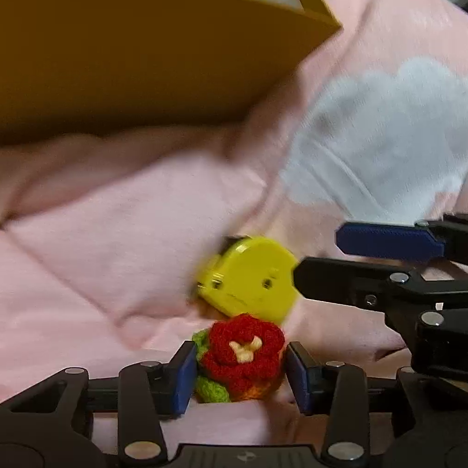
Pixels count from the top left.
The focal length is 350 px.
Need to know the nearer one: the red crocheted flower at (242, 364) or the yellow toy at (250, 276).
red crocheted flower
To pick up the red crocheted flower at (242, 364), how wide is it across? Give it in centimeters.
2.9
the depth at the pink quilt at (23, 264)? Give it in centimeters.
13.6
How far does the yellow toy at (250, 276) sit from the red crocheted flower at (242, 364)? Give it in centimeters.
5.8
